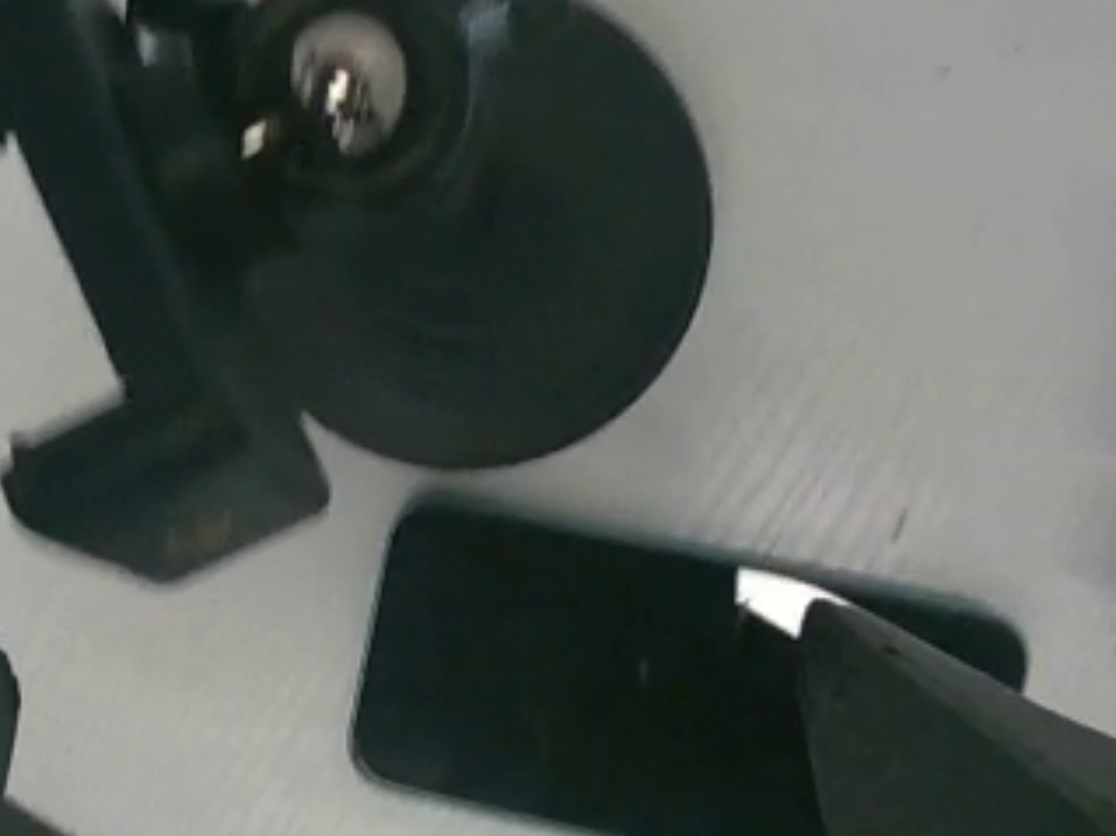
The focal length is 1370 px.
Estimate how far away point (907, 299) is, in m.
0.306
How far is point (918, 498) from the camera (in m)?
0.309
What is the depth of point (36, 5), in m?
0.140
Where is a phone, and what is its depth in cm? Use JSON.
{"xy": [564, 676], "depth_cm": 31.5}
